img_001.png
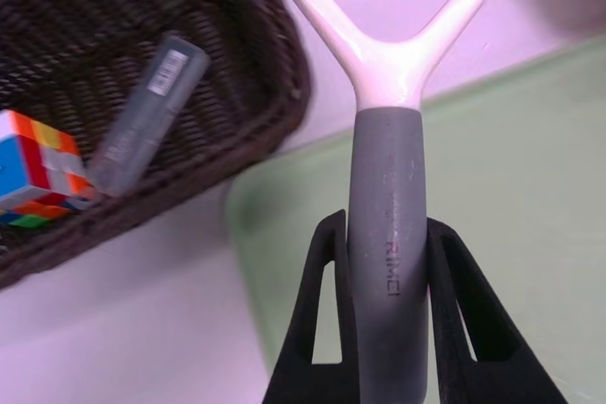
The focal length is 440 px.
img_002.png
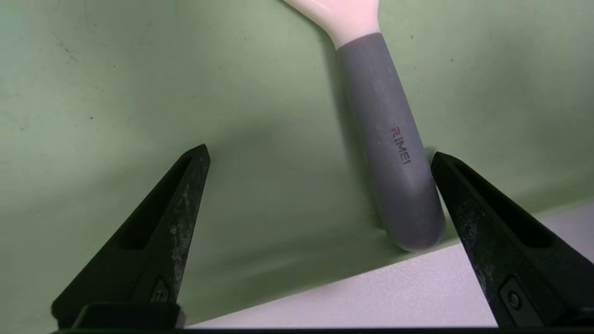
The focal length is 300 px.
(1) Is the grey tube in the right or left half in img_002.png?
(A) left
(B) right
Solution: B
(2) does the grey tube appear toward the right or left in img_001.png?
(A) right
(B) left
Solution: B
